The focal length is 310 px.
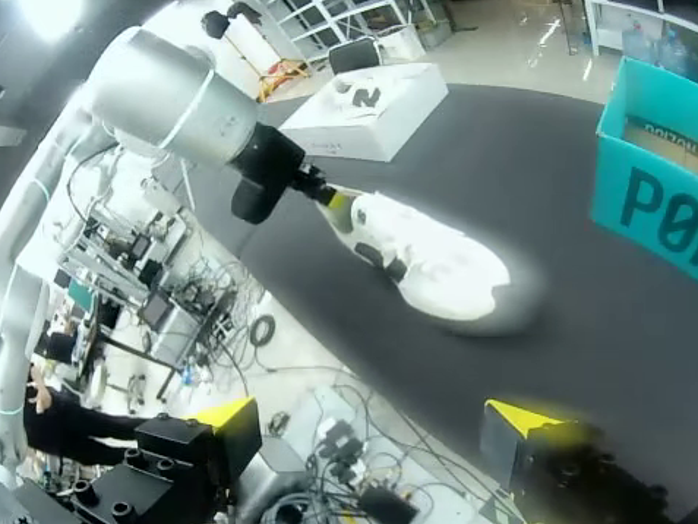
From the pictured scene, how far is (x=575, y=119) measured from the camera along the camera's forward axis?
44.7cm

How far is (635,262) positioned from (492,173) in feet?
0.932

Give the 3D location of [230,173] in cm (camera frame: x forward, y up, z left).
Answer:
(114.3, 36.0, 47.5)

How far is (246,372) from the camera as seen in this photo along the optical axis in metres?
1.614

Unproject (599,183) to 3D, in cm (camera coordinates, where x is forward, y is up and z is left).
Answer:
(28.7, 11.0, -31.0)

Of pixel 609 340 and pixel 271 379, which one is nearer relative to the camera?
pixel 609 340

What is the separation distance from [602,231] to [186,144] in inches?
20.61

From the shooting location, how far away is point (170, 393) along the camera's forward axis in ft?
6.377

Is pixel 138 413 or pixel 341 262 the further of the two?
pixel 138 413

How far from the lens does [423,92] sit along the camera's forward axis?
635 millimetres

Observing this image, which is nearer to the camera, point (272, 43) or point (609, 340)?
point (609, 340)

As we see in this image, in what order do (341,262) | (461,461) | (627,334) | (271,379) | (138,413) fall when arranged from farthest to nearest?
(138,413) → (271,379) → (461,461) → (341,262) → (627,334)

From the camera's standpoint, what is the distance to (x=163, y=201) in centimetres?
360.5

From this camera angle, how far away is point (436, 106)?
67.4cm

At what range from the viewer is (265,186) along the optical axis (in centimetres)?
35.4

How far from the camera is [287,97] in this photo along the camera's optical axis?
4.053m

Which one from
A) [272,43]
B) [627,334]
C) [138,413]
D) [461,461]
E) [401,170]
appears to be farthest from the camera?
[272,43]

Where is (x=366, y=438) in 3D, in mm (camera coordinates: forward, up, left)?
(973, -624, -54)

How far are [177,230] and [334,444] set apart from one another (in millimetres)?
3262

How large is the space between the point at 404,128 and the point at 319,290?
0.401 meters

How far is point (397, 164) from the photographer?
620 mm

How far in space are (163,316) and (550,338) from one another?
2.158 m

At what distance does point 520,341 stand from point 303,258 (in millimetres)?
427
